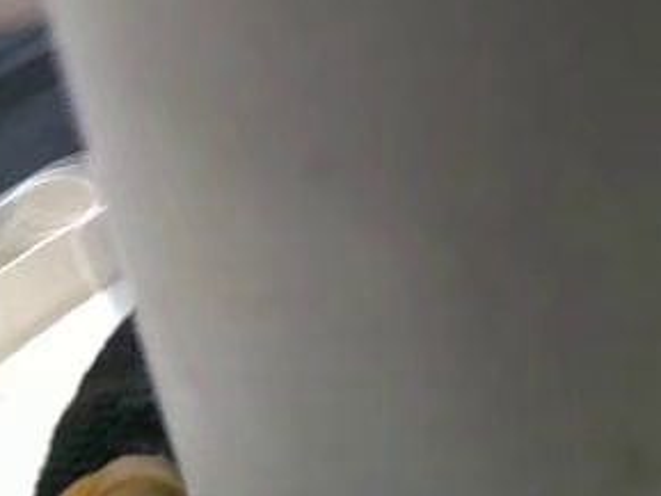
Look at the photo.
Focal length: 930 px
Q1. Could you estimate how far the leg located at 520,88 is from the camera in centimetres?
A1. Around 4 centimeters.

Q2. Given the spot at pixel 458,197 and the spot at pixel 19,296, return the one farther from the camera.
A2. The spot at pixel 19,296.

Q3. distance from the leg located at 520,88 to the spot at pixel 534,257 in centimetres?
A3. Around 1 centimeter.

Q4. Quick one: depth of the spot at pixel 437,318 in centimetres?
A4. Around 5 centimeters.

